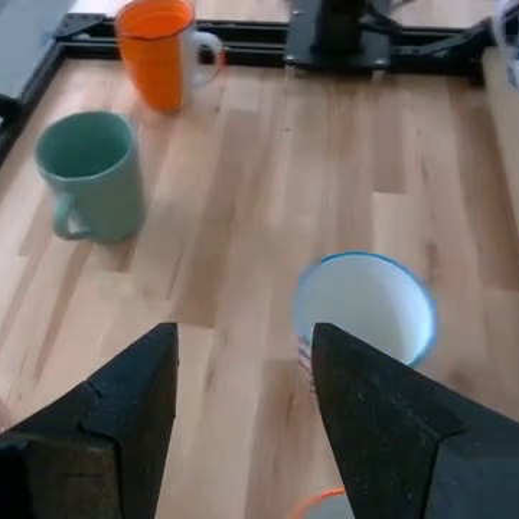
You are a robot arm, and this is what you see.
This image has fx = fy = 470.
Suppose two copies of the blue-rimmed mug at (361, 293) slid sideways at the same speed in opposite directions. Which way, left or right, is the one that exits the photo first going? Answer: right
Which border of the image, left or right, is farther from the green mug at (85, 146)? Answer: right
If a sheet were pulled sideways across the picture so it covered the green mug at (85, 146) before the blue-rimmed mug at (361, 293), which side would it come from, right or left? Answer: left
